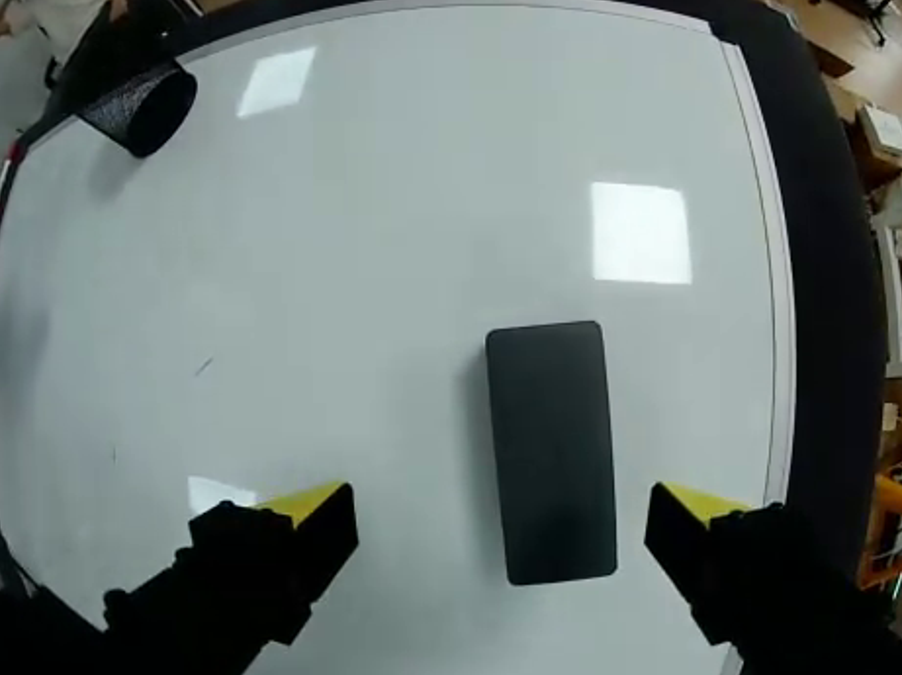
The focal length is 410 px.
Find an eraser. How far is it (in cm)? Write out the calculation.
Position in the image: (552, 447)
Edge pixels: (496, 458), (610, 448)
Size in the image = √((610 - 496)² + (458 - 448)²) = 114 px
Physical size ≈ 4.5 cm
Depth = focal length × physical size / size in the image = 410 × 4.5 / 114 = 16.2 cm
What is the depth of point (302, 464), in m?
0.196
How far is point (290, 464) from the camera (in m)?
0.196
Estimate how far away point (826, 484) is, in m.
0.186
